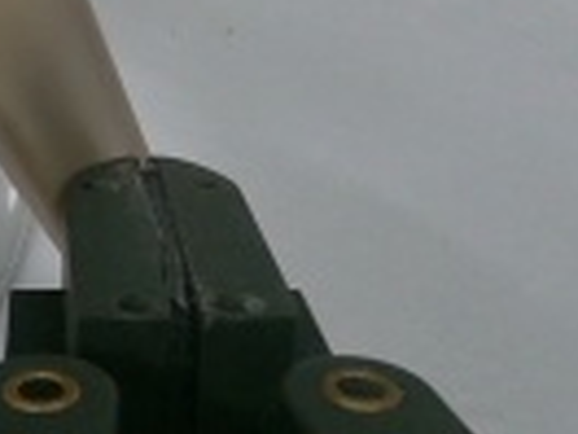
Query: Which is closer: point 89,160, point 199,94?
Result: point 89,160
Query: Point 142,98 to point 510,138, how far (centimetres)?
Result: 6.3
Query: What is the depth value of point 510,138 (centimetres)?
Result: 16.7
